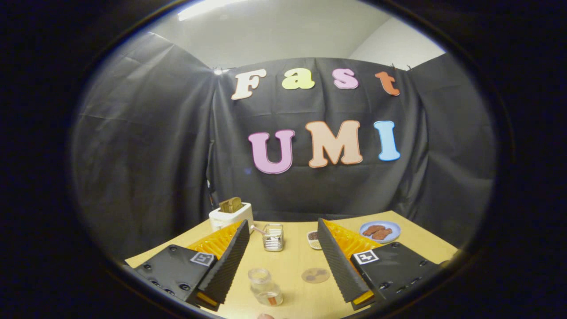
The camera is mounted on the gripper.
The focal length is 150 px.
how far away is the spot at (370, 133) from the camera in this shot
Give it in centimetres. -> ~79.9 centimetres
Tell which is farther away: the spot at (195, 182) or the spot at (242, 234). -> The spot at (195, 182)
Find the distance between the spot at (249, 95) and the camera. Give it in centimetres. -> ~90.3 centimetres
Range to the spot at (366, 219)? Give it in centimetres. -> ~61.3 centimetres
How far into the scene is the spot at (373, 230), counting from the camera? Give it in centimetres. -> ~48.4 centimetres
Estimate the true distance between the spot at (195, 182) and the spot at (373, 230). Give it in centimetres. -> ~100.0 centimetres
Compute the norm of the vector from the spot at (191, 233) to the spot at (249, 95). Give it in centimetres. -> ~103.2 centimetres
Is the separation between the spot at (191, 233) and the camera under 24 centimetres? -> No
